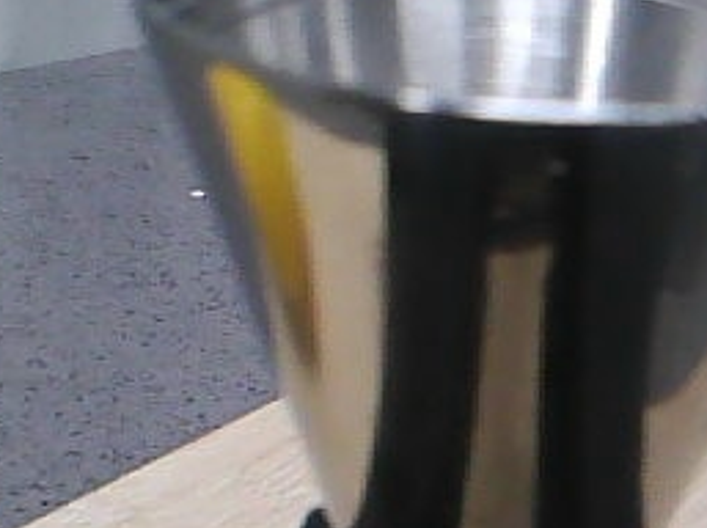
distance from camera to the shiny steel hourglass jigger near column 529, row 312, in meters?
Estimated at 0.072 m.

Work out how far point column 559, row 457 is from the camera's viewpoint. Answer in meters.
0.080 m or so.

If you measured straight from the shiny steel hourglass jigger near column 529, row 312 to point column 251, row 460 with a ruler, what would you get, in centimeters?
Just about 27.0 cm.

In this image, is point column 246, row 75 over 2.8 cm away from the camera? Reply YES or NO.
YES

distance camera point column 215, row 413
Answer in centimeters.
Somewhere near 38.8 cm.

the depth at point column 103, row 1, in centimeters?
It's 66.6 cm away.

